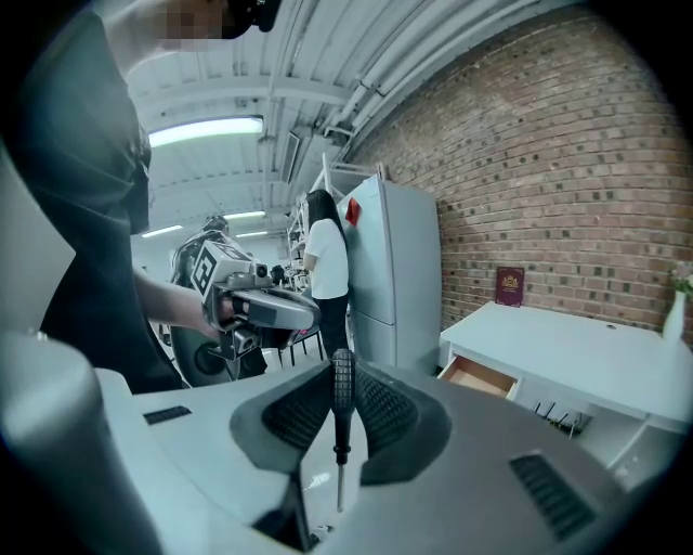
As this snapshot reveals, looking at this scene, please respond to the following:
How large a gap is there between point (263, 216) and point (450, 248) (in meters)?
4.189

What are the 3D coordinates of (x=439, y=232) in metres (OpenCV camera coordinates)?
(0.679, -0.334, 1.044)

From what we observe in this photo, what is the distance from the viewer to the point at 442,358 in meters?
1.168

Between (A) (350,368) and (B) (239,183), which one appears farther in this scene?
(B) (239,183)

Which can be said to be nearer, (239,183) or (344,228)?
(344,228)

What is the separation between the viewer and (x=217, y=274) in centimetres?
18.9

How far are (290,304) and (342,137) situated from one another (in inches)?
90.76

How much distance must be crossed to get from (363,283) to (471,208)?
2.872 feet

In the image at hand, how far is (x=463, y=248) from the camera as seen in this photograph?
3.145 ft

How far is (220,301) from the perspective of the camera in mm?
185

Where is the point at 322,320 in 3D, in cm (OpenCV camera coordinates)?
(-14.3, 27.5, 108.1)

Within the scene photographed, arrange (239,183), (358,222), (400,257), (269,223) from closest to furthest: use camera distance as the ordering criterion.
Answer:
(400,257) < (358,222) < (239,183) < (269,223)

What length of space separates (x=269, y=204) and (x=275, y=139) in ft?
7.257

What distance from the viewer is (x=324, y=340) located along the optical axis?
3.652 feet

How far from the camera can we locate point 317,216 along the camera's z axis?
37.55 inches

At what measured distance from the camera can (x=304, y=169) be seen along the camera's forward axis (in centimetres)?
230.1

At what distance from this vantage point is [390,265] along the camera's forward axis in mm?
867

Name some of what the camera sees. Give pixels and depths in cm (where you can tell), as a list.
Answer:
- drawer [479, 376]: 53.1 cm
- black-handled screwdriver [341, 417]
